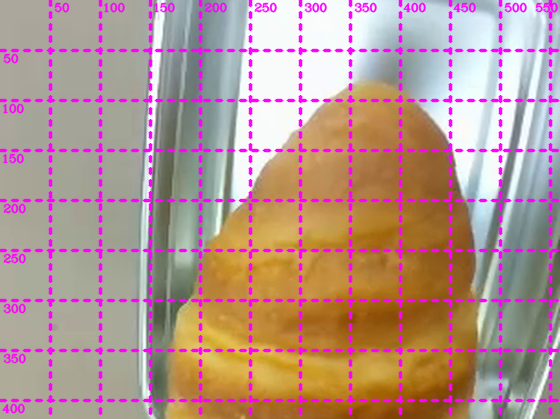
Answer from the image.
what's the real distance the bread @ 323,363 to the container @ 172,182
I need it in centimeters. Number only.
11.1
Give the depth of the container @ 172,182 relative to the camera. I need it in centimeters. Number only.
19.8
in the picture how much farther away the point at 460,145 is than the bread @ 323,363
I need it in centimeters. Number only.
12.6
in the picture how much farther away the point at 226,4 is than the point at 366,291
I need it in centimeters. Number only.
11.0
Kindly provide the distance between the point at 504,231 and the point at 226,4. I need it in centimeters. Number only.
12.5
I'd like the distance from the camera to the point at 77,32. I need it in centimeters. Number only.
23.2
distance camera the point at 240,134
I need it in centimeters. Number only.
23.3
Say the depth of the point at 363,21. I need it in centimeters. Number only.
21.7
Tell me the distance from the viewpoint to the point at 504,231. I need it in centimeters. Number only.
22.9
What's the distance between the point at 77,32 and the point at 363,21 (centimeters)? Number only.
10.3
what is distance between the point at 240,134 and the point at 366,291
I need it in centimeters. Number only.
14.3
